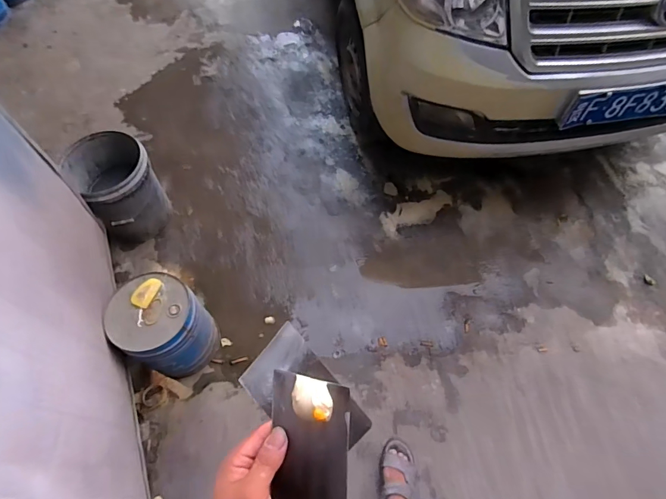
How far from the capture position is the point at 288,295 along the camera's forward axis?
1.714 m

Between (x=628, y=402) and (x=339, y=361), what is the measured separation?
1035 mm

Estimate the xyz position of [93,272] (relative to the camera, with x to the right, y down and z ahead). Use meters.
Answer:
(-0.773, 0.075, 1.335)

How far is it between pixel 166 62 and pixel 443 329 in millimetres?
2225

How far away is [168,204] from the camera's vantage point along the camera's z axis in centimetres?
189.3

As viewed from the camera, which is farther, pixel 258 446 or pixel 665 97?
pixel 665 97

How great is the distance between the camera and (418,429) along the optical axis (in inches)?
54.39

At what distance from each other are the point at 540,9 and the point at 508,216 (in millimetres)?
982

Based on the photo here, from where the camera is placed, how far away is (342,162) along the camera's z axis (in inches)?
80.70

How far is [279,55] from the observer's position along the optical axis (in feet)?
8.050

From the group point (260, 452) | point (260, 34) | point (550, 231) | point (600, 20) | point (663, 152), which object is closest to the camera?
point (260, 452)

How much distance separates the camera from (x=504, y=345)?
5.230 ft

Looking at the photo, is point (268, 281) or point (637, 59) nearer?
point (637, 59)

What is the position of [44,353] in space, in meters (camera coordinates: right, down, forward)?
(-0.639, 0.231, 0.920)

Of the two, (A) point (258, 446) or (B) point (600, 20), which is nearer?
(A) point (258, 446)

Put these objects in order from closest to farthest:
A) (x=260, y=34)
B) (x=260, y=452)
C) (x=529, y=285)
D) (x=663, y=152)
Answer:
(x=260, y=452), (x=529, y=285), (x=663, y=152), (x=260, y=34)

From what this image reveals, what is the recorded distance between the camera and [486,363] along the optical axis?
1.555m

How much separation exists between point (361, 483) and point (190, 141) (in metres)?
1.756

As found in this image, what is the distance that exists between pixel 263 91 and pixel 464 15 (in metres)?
1.336

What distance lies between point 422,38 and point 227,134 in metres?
1.245

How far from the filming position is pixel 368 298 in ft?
5.526

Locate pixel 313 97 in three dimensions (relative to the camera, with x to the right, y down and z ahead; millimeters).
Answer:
(-105, -850, 2294)

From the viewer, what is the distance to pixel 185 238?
1.836 meters
